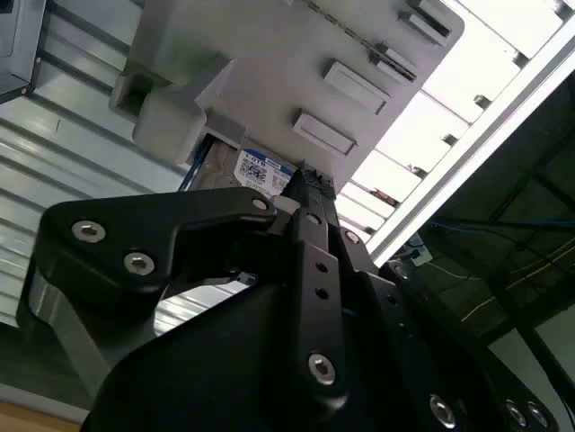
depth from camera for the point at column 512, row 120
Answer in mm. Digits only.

312

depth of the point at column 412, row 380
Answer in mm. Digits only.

70

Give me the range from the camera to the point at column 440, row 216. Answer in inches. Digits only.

52

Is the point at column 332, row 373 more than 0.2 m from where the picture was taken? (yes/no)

No

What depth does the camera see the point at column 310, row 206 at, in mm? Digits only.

137

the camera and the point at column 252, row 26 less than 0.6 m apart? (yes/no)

Yes

